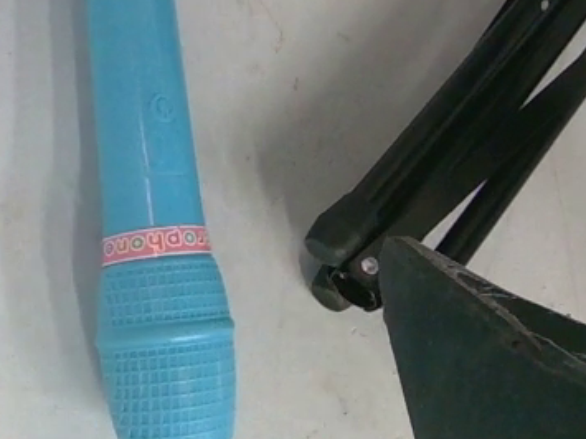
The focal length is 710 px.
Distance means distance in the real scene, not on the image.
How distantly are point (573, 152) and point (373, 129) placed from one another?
0.131m

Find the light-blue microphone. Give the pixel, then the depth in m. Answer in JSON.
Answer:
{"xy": [154, 187], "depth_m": 0.224}

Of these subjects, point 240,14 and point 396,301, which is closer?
point 396,301

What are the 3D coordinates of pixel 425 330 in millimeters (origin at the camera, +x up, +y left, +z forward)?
(-19, -22, 130)

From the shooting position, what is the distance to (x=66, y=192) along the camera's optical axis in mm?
243

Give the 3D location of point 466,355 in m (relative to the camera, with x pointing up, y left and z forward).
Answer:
(-0.020, -0.025, 0.113)

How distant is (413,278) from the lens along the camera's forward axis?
0.136 m

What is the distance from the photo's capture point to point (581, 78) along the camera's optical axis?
325 mm

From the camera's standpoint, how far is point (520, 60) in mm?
316

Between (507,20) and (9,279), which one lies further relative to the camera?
(507,20)

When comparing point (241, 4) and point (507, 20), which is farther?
point (507, 20)

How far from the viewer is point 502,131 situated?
0.988ft

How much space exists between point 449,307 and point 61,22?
0.628ft

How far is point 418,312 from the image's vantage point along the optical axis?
0.438 ft

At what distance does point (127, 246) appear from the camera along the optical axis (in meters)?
0.220

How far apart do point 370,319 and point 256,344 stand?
0.182ft

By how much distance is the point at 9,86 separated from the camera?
0.236m

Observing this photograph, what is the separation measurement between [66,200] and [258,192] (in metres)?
0.079
